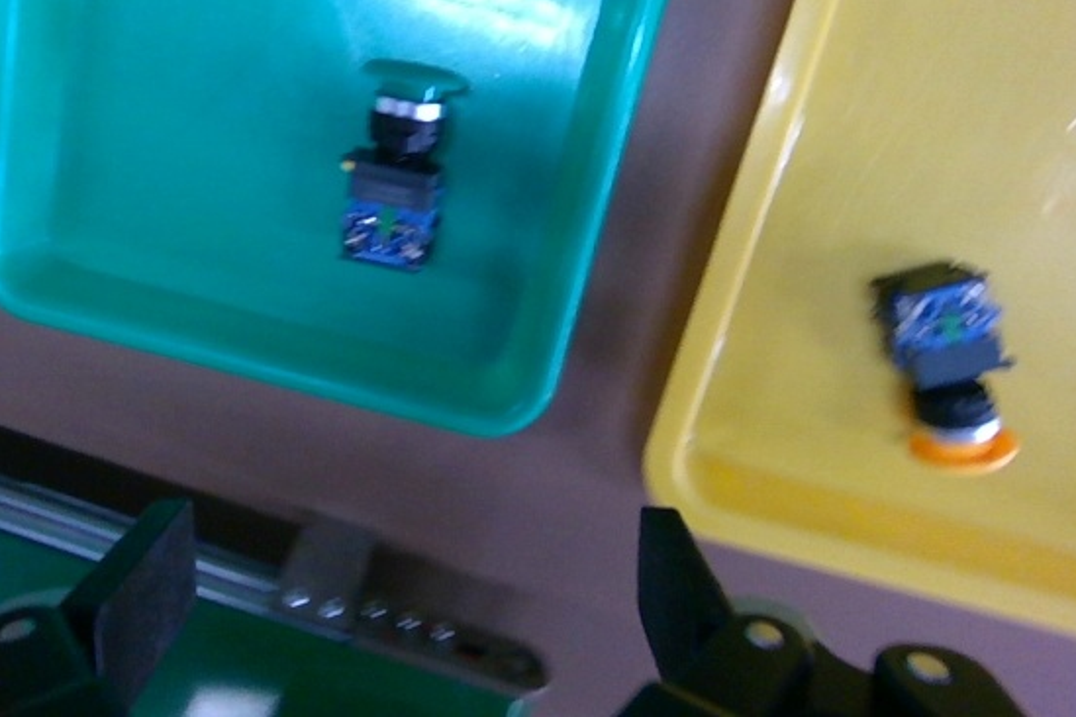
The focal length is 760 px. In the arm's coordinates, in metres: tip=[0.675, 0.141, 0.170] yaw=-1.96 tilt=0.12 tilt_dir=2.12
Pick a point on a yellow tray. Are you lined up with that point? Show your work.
Yellow tray: pixel (924, 134)
Going straight down, the gripper lands at: (472, 306)
Offset right in the picture ≈ 0.179 m
Offset up in the picture ≈ 0.074 m
Picture right, in the arm's axes = (cos(yaw), sin(yaw)) = (cos(-1.96), sin(-1.96)) = (-0.379, -0.925)
Picture up, in the arm's axes = (-sin(yaw), cos(yaw)) = (0.925, -0.379)
Move = offset right · picture right + offset up · picture up = 0.179 · (-0.379, -0.925) + 0.074 · (0.925, -0.379) = (0.001, -0.194) m
New position = tip + move = (0.675, 0.141) + (0.001, -0.194) = (0.676, -0.053) m
Length of the move = √(0.001² + (-0.194)²) = 0.194 m
Lined up (within 0.02 m)? 0.194 ≥ 0.02, so no
